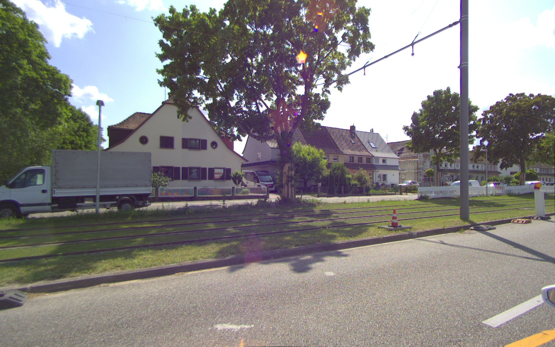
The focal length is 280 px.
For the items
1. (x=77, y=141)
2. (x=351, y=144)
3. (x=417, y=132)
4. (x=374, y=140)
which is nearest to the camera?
(x=417, y=132)

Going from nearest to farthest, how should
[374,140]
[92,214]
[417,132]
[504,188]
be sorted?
[92,214] < [417,132] < [504,188] < [374,140]

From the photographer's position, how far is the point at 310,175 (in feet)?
115

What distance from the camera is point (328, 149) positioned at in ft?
141

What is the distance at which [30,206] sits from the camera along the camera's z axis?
11341 mm

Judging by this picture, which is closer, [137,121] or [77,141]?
[137,121]

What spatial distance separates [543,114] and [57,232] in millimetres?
45304

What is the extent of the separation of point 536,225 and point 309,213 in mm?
8042

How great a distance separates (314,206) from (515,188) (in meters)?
30.9

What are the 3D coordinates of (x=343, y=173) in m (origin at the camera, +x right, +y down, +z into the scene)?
(6.91, -0.18, 30.89)

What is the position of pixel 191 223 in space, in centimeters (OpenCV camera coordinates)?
(-305, 161, 982)

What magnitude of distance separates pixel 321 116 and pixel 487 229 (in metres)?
12.5

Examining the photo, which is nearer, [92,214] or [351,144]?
[92,214]

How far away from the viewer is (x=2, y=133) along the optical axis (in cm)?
1614

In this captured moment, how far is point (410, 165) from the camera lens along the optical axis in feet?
178

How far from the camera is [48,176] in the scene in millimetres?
11752

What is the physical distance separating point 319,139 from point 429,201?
2594cm

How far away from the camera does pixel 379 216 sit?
11.8 m

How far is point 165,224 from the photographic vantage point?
31.7 feet

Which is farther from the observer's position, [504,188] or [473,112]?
[504,188]

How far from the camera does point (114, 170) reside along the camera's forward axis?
42.1 feet

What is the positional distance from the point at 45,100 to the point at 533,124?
4418 cm

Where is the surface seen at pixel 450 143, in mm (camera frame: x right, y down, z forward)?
(15000, -2707, 24977)
